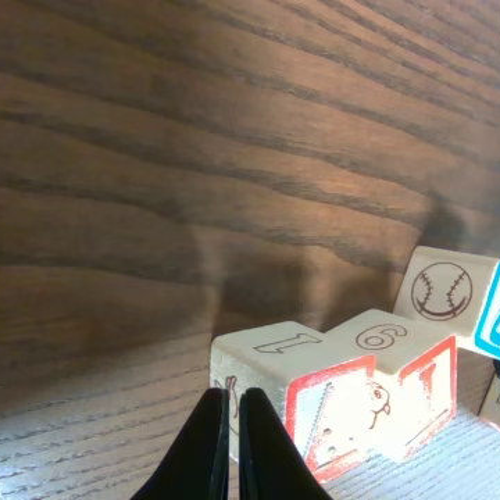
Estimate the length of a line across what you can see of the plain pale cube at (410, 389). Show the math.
True span: about 4.0 cm
Edges: (381, 312), (429, 439)
Span in pixels = sqrt((429 - 381)^2 + (439 - 312)^2) = 136 px
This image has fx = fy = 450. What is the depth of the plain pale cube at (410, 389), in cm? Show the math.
Distance from the camera = focal length * true span / span in pixels = 450 * 4.0 / 136 = 13.2 cm
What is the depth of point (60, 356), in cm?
9.6
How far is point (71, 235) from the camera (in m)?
0.094
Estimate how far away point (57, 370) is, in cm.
9.7
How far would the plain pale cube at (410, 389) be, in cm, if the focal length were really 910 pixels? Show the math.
Distance from the camera = focal length * true span / span in pixels = 910 * 4.0 / 136 = 26.8 cm
